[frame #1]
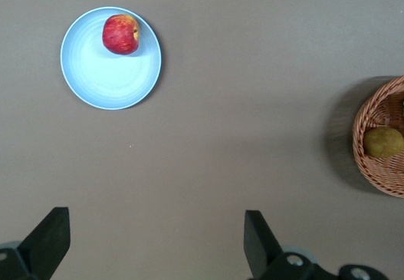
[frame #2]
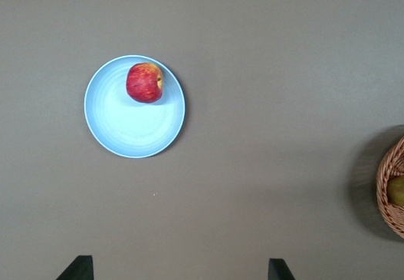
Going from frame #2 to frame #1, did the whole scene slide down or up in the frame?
Up.
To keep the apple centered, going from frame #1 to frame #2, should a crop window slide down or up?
Down.
